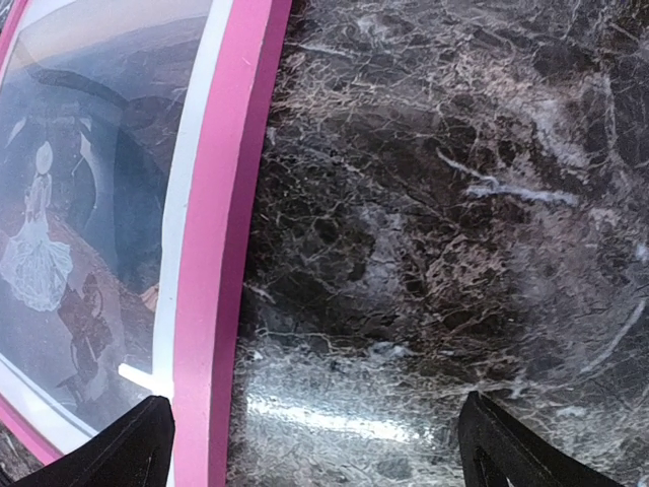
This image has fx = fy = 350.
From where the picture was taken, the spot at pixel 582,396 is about 10.6 cm away.
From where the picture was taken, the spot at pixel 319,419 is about 13.8 cm away.
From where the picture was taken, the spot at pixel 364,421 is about 13.3 cm away.
